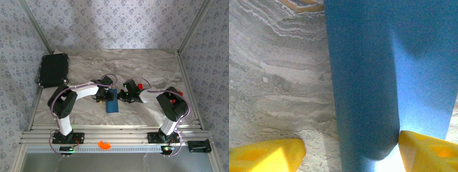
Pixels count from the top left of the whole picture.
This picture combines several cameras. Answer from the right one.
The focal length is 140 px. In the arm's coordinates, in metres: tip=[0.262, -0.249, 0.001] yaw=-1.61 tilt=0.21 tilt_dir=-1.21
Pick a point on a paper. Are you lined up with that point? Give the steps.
Paper: pixel (379, 71)
Going straight down, the gripper lands at: (347, 139)
Gap right in the picture ≈ 0.017 m
Gap up in the picture ≈ 0.046 m
Picture right, in the arm's axes = (cos(yaw), sin(yaw)) = (cos(-1.61), sin(-1.61)) = (-0.039, -0.999)
Picture up, in the arm's axes = (-sin(yaw), cos(yaw)) = (0.999, -0.039)
Move = gap right * picture right + gap up * picture up = 0.017 * (-0.039, -0.999) + 0.046 * (0.999, -0.039) = (0.045, -0.019) m
Goal = tip + move = (0.262, -0.249) + (0.045, -0.019) = (0.307, -0.268) m
Distance to move = sqrt(0.045^2 + (-0.019)^2) = 0.049 m
Lined up (within 0.02 m)? 0.049 >= 0.02, so no
